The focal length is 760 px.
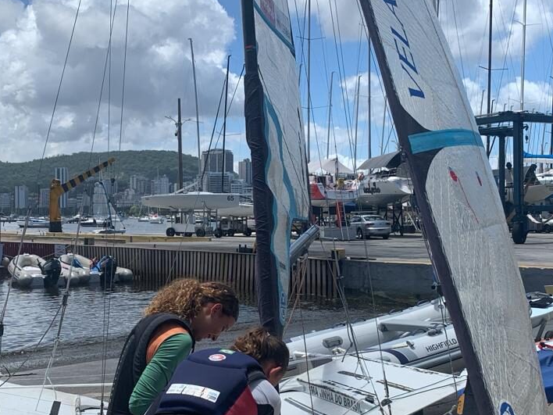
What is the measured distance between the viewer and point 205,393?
8.59ft

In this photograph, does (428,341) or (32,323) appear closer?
(428,341)

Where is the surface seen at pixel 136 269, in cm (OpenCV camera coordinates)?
(-604, 266, 3282)

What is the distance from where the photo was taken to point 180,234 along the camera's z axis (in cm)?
4637

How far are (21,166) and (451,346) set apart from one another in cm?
2605

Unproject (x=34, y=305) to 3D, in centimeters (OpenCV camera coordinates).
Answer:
(-767, 312, 2414)

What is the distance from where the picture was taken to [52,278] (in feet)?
95.4

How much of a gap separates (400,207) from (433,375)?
36.7m

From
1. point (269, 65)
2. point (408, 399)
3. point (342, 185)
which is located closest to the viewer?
point (269, 65)

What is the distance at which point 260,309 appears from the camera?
4291 millimetres

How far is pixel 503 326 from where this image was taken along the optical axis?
2.85 metres

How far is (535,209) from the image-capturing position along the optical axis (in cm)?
2956

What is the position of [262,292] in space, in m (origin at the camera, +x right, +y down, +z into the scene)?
(-0.08, 0.48, 4.29)

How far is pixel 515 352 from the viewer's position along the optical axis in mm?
2863

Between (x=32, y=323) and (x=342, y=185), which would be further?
(x=342, y=185)

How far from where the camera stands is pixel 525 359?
2914 mm

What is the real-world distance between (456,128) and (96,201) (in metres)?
6.31

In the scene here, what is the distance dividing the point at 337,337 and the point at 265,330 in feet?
22.0

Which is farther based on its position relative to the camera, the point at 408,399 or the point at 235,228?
the point at 235,228

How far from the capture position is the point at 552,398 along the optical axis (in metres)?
5.38

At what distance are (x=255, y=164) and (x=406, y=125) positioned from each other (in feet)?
5.27

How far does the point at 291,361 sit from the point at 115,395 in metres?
3.56

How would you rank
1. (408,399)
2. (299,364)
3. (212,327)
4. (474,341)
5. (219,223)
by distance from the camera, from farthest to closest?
(219,223), (299,364), (408,399), (212,327), (474,341)
